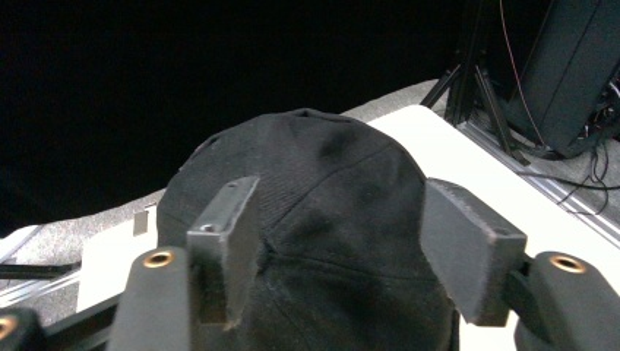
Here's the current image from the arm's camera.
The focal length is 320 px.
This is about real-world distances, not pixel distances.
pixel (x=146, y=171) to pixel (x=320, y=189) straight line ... 42.3 inches
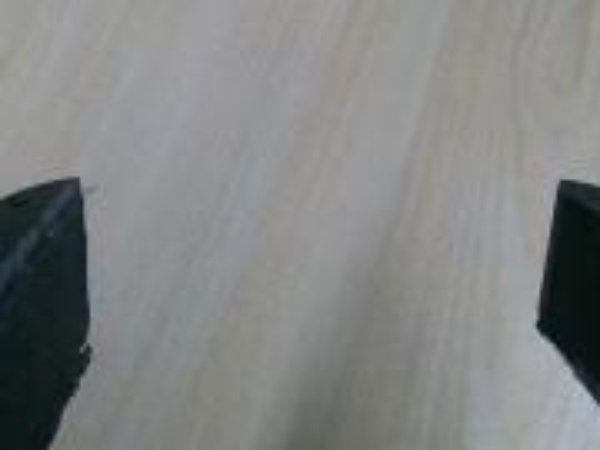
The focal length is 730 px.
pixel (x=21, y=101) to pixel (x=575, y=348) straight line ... 6.2 inches
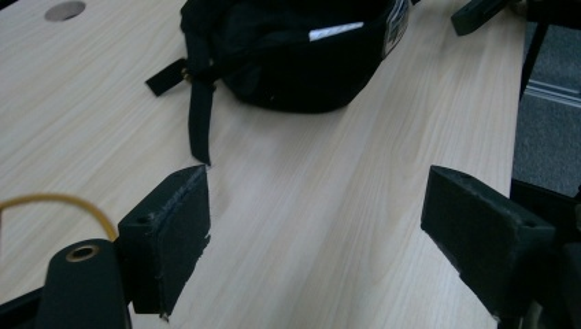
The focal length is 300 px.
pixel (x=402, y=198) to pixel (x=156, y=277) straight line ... 7.2 inches
